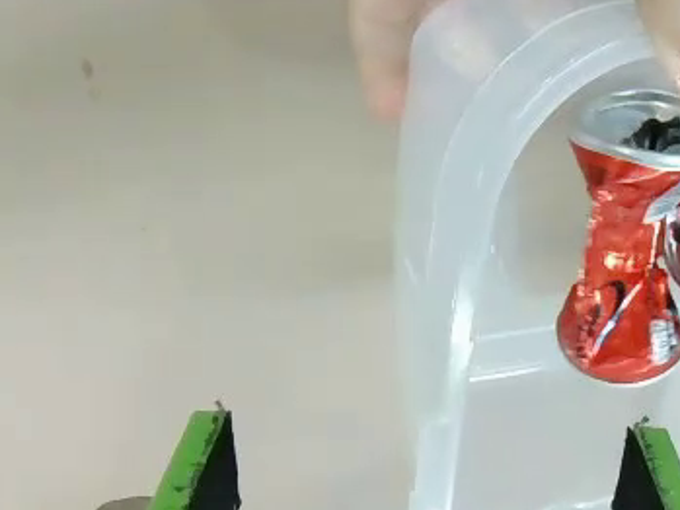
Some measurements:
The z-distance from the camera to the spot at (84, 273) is 37.1 cm.
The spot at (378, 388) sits 45.8 cm from the camera.
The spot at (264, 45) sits 32.8 cm from the camera.
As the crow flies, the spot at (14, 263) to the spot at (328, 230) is 17.5 cm.
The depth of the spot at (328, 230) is 38.9 cm.
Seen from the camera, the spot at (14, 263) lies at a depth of 35.9 cm.
